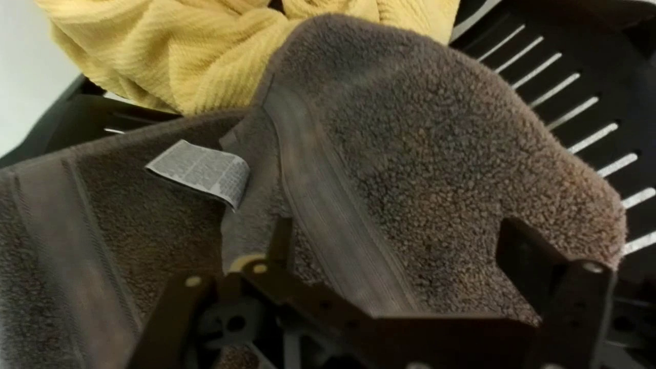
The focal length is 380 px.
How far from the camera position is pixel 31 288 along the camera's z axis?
0.24 meters

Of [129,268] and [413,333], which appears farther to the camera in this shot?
[129,268]

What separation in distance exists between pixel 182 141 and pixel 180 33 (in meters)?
0.09

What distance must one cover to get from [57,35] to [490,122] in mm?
357

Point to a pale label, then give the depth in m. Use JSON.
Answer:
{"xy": [200, 167], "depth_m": 0.261}

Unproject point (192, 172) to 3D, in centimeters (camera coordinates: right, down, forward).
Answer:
(-9.4, -0.9, 25.9)

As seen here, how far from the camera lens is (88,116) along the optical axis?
0.34 meters

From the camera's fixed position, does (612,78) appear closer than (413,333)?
No

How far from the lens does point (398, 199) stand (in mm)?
204

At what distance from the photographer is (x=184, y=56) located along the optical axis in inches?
12.01

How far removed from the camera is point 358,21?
22.7 cm

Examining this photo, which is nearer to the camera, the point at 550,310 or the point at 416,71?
the point at 550,310

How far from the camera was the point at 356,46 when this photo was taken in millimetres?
224

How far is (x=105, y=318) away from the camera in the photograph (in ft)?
0.80

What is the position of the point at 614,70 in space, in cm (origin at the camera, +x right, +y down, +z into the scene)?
(22.1, -8.9, 29.1)

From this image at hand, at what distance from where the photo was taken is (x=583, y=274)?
0.11 metres

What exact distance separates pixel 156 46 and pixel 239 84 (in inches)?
3.23

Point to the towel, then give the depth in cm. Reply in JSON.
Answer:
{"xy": [436, 143], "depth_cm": 20.1}

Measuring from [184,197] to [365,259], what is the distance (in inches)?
6.00
